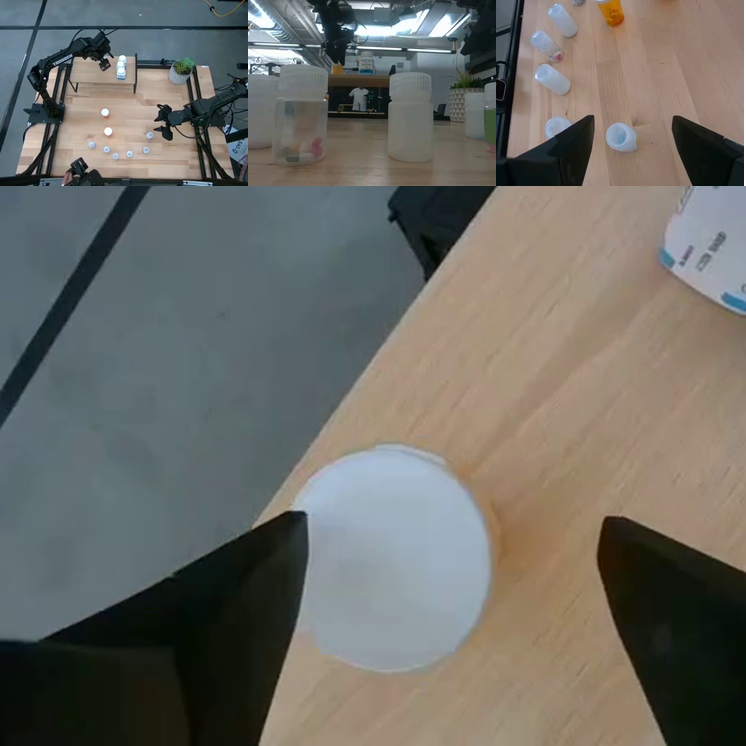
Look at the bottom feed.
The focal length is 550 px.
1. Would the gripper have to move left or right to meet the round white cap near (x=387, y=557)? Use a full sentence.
To grasp the round white cap near (x=387, y=557), the jaws have to slide left.
